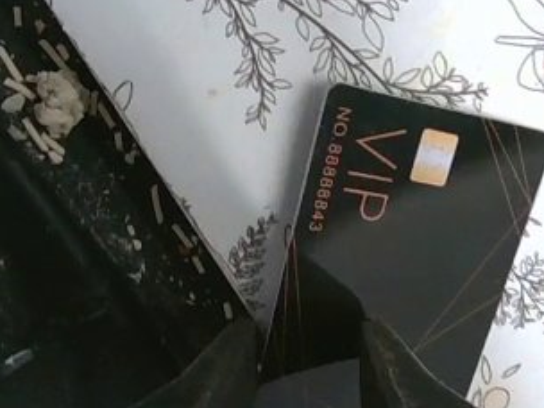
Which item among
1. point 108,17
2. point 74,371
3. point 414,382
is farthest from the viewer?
point 74,371

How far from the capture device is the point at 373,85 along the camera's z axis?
141 mm

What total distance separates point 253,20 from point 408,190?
0.149ft

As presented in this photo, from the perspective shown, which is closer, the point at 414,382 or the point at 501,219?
the point at 414,382

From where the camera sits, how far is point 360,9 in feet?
0.448

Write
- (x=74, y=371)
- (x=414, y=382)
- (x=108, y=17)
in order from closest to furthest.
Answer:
1. (x=414, y=382)
2. (x=108, y=17)
3. (x=74, y=371)

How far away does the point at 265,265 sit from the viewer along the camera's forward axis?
14.8 cm

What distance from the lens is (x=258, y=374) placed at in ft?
0.498

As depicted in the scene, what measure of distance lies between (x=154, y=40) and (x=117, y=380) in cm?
7.3

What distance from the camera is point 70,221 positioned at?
0.472ft

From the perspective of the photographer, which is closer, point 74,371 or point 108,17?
point 108,17

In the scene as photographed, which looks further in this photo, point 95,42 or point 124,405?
point 124,405

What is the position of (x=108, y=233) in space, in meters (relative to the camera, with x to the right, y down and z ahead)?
(-0.033, 0.006, 0.146)

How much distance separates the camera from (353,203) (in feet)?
0.467

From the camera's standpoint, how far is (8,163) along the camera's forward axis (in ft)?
0.456

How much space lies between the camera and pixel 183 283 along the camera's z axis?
0.497 feet

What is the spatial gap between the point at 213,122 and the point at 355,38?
32mm

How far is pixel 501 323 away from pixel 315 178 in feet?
0.194

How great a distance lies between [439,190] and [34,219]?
0.082 meters

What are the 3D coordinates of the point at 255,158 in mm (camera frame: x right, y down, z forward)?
(-3, -9, 141)

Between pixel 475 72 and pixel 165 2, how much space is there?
0.063 metres

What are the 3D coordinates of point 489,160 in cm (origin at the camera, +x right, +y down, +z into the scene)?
(4.5, -0.9, 14.5)

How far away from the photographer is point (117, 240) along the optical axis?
5.77 inches
